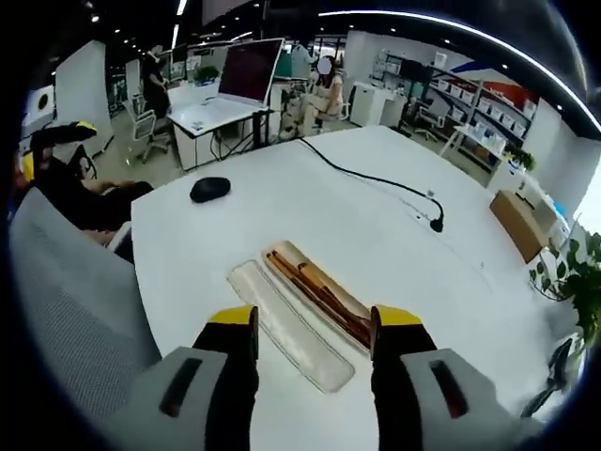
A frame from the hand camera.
Locate an open tan cutlery case with one point. Not visible? Then just say 'unknown'.

(346, 303)

How far from the spot at (346, 370) is the spot at (454, 286)?

~10.8 inches.

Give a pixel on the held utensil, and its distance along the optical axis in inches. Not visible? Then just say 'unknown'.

unknown

